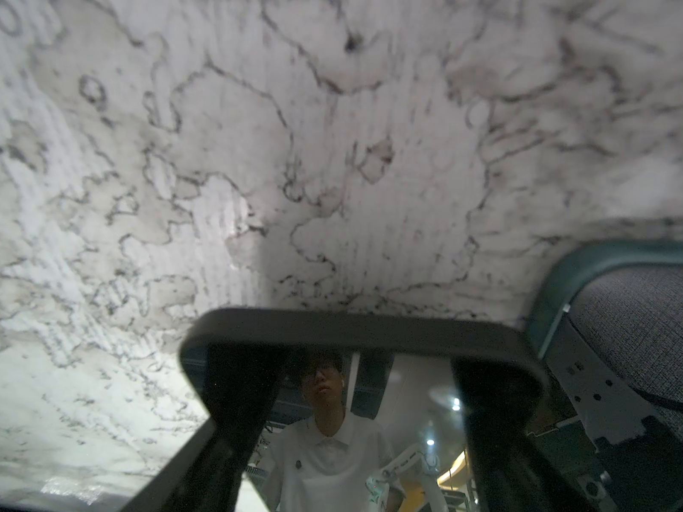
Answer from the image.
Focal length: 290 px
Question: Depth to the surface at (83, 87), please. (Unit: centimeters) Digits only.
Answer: 5.8

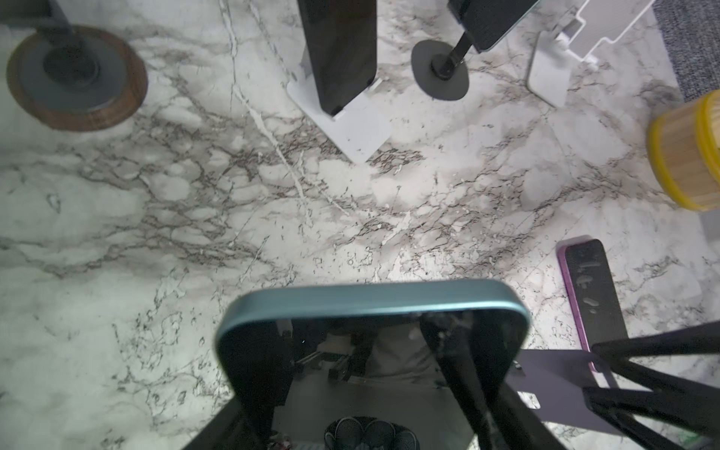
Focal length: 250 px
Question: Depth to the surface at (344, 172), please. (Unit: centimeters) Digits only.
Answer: 27.0

